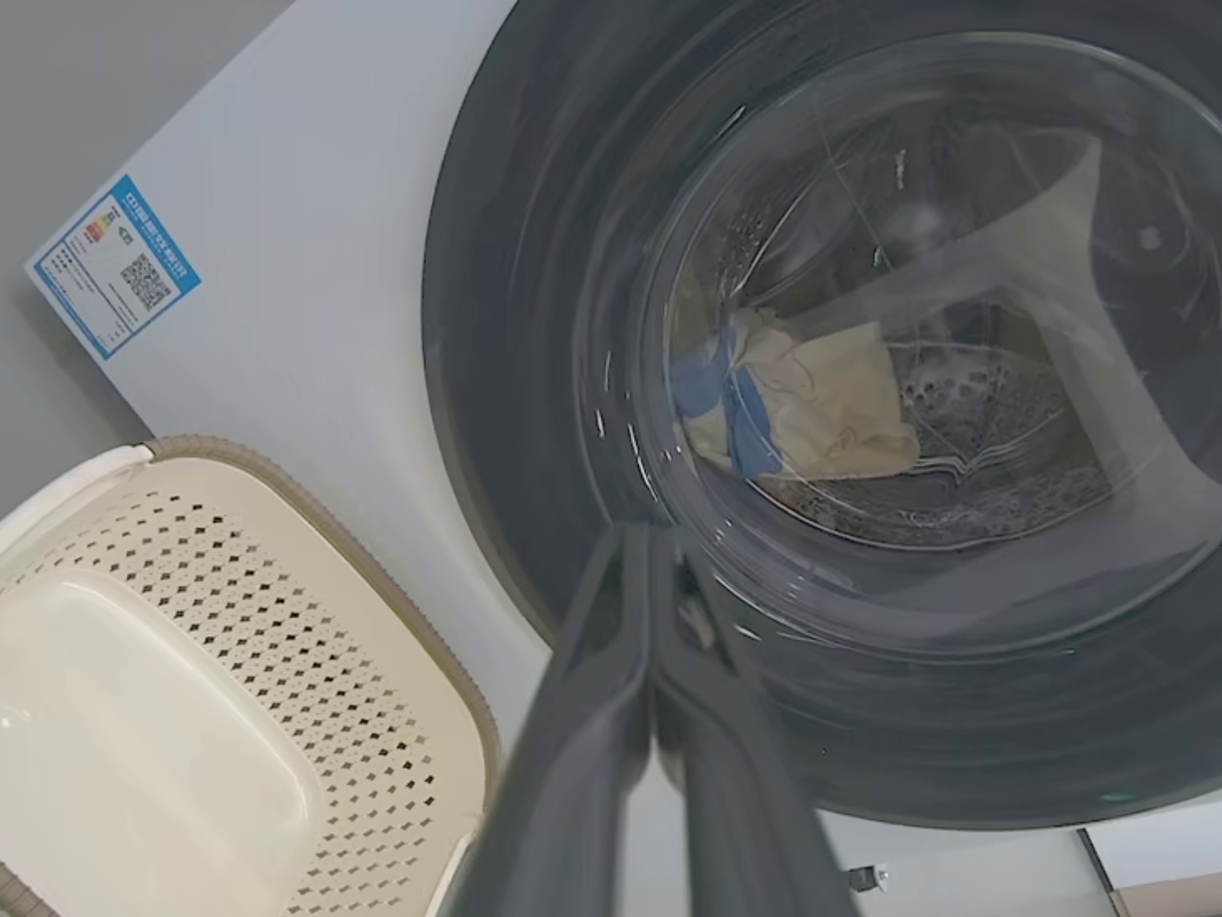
If the arm reached for the image centre instead of the drum, which way would it need to shift to reach the drum, left or right? Answer: right
If every pixel's x were replaced by width minus x, which side would the drum land on, left or right? Answer: left
